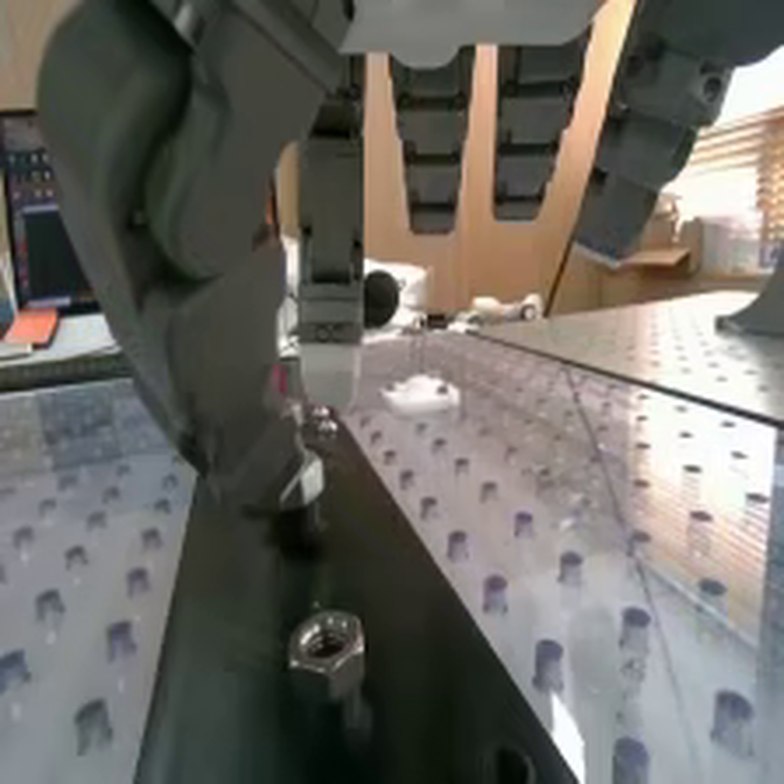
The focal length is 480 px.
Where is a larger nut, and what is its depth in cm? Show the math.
Position in the image: (323, 663)
Edge pixels: (288, 658), (362, 658)
Apparent size = 362 − 288 = 74 px
True size ≈ 1.3 cm
Distance from the camera = focal length × true size ÷ apparent size = 480 × 1.3 ÷ 74 = 8.4 cm
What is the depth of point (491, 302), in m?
2.834
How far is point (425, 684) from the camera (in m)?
0.093
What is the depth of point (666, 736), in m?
0.088
